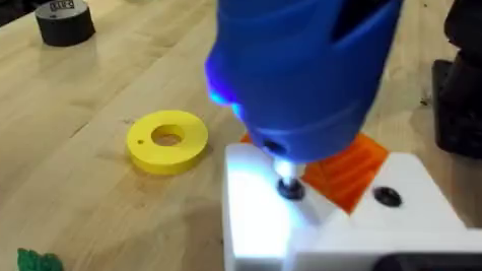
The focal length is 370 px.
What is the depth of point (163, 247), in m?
0.315
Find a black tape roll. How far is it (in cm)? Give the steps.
Position in the image: (66, 26)
Edges: (40, 29), (89, 15)
Size in the image = sqrt((89 - 40)^2 + (29 - 15)^2) = 51 px
Actual size ≈ 8.0 cm
Distance = focal length * actual size / size in the image = 370 * 8.0 / 51 = 58.0 cm
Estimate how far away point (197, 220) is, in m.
0.336
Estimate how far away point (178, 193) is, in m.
0.361
